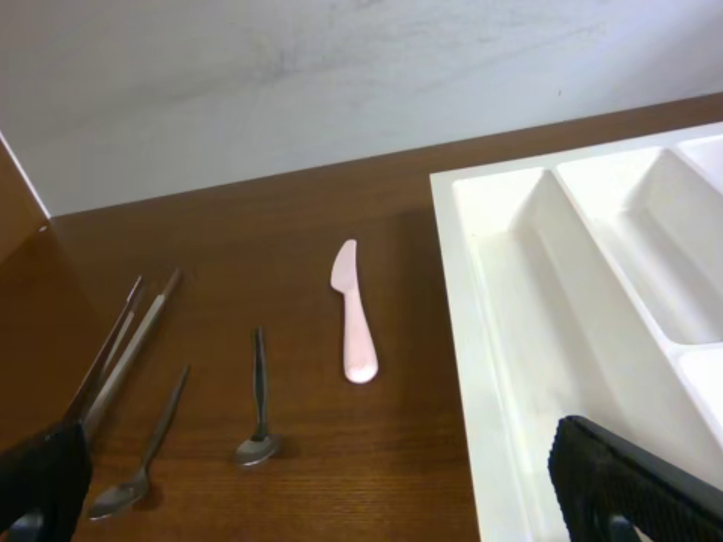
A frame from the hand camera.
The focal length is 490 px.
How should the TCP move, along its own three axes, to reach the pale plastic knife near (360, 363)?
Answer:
24 mm right / 121 mm down / 189 mm forward
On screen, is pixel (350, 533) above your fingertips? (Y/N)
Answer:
N
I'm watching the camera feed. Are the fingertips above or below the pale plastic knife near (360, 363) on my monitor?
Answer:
below
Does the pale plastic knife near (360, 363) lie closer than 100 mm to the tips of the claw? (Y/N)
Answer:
N
